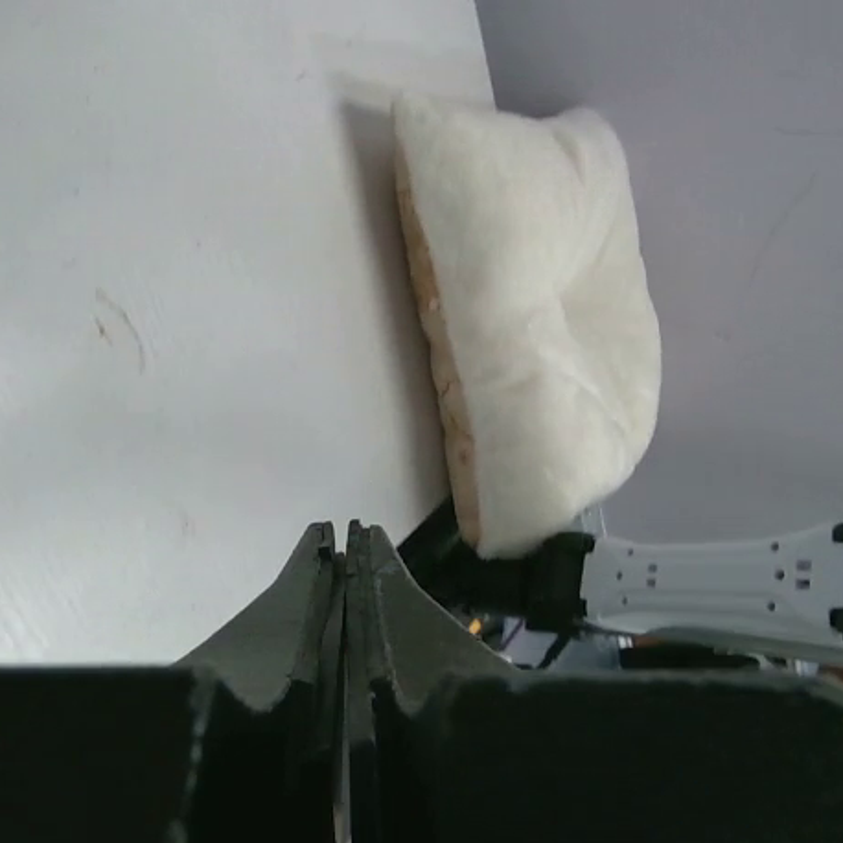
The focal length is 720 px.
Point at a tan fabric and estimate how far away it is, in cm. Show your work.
Position in the image: (451, 404)
Opposite edges: (404, 158), (477, 541)
Size in the image = sqrt((477 - 404)^2 + (541 - 158)^2) = 390 px
Actual size ≈ 29.7 cm
Distance = focal length * actual size / size in the image = 720 * 29.7 / 390 = 54.8 cm
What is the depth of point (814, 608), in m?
0.391
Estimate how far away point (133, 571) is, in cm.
38.8
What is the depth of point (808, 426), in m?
0.730
